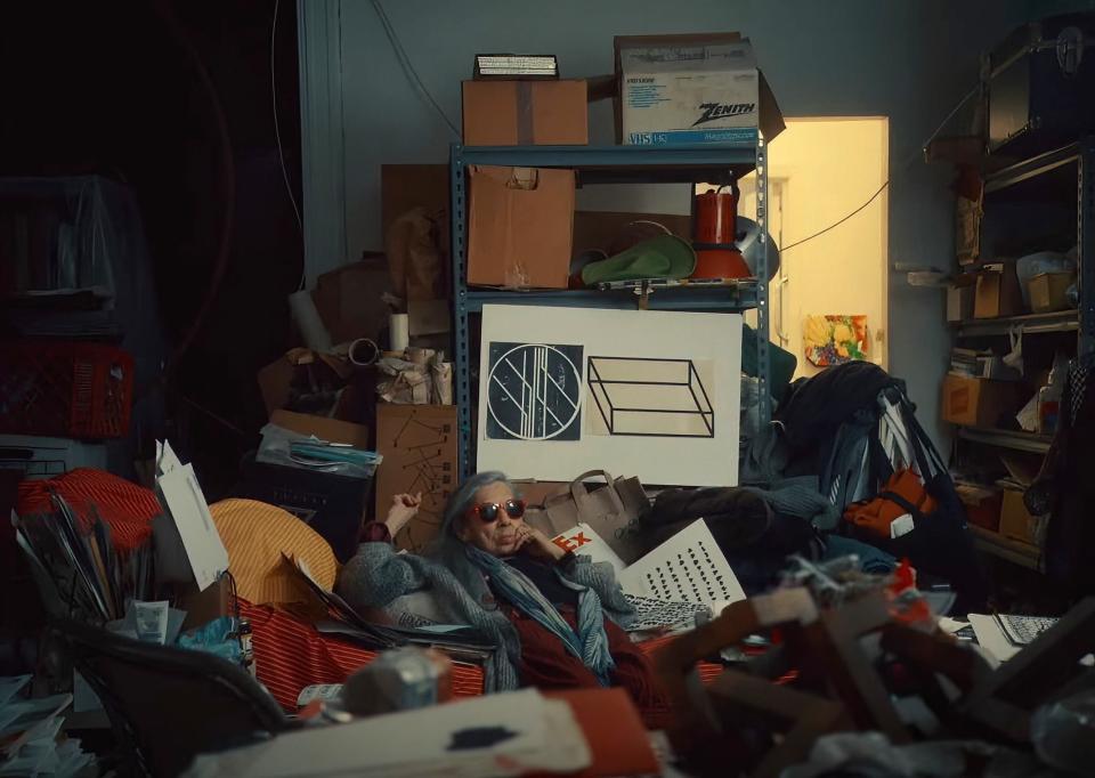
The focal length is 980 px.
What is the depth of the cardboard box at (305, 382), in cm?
365.0
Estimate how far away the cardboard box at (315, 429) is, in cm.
334.0
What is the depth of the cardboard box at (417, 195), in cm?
397.7
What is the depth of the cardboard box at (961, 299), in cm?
416.0
